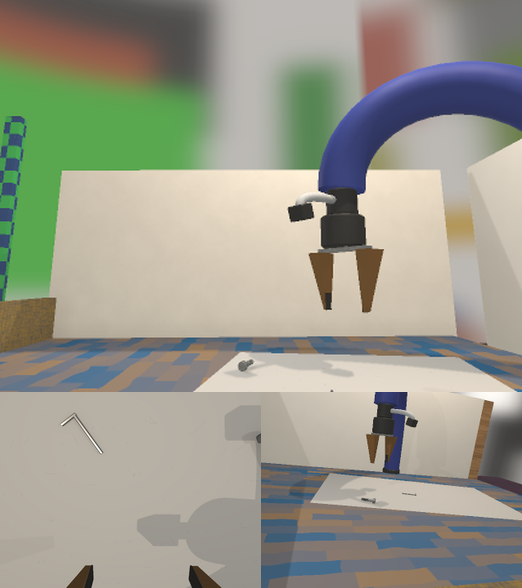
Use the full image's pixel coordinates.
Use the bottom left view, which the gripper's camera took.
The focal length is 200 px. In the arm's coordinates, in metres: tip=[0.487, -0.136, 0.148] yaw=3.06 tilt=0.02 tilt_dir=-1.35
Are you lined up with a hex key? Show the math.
Hex key: at (84, 429)
Going straight down, the gripper lands at: (136, 521)
Gap right in the image ≈ -0.059 m
Gap up in the image ≈ 0.107 m
Image right, in the arm's axes = (cos(yaw), sin(yaw)) = (cos(3.06), sin(3.06)) = (-0.997, 0.082)
Image up, in the arm's axes = (-sin(yaw), cos(yaw)) = (-0.082, -0.997)
Move = gap right × image right + gap up × image up = -0.059 × (-0.997, 0.082) + 0.107 × (-0.082, -0.997) = (0.050, -0.112) m
Target = tip + move = (0.487, -0.136) + (0.050, -0.112) = (0.537, -0.248) m
Length of the move = √(0.050² + (-0.112)²) = 0.123 m
Lined up (within 0.02 m)? 0.123 ≥ 0.02, so no
